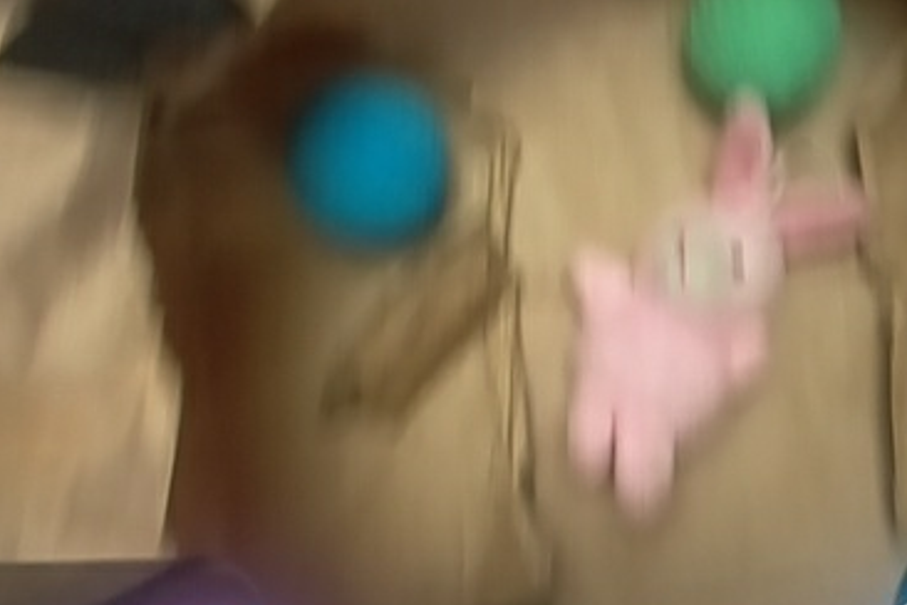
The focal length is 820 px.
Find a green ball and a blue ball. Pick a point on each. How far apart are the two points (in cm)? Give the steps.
Green ball: at (764, 23), depth ≈ 19.5 cm
Blue ball: at (368, 159), depth ≈ 18.8 cm
Difference in the image plane ≈ 10.0 cm
Depth difference = 19.5 - 18.8 = 0.7 cm
Distance = √(difference in the image plane² + depth difference²) = √(10.0² + 0.7²) = 10.0 cm
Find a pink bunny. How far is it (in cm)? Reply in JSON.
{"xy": [680, 316], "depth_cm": 19.8}
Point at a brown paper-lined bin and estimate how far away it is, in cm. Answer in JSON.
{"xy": [48, 340], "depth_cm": 12.3}
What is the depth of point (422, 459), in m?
0.22
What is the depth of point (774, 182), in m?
0.22
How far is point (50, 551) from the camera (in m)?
0.12
